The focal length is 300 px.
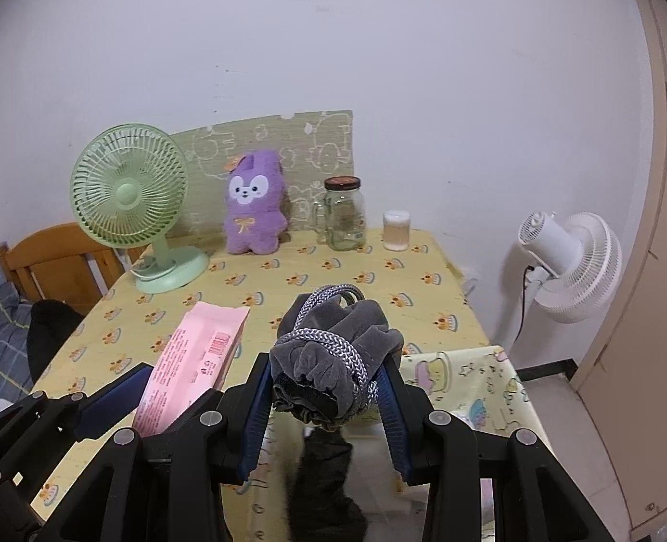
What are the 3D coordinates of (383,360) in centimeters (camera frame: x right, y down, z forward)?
(1.9, 3.3, 10.7)

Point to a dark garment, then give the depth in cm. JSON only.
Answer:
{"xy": [327, 490], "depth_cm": 16.0}

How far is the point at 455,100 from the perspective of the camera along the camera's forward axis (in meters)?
0.546

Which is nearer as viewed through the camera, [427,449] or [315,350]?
[427,449]

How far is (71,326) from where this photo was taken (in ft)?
2.160

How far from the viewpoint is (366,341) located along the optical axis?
10.8 cm

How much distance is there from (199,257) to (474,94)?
2.334 feet

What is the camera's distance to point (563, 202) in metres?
0.646

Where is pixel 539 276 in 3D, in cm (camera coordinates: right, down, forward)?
(49.1, 0.5, 58.5)

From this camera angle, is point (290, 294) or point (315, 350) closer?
point (315, 350)

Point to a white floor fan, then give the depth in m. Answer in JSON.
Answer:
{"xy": [568, 263], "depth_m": 0.523}

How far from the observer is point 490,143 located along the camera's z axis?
59.0 centimetres

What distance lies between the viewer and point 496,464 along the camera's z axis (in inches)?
2.34

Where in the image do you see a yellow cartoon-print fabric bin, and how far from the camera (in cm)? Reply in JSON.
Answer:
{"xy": [486, 374], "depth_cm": 22.6}

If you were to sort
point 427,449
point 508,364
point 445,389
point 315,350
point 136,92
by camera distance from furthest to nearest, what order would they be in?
point 136,92 > point 445,389 > point 508,364 > point 315,350 > point 427,449

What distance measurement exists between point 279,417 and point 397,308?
277 millimetres

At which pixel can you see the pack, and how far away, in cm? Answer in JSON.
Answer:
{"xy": [192, 365], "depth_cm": 12.9}

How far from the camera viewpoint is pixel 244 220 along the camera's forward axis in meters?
0.575

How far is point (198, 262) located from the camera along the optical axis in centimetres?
56.9

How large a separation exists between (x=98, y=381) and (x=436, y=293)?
0.539m

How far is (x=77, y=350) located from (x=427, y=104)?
2.749 ft
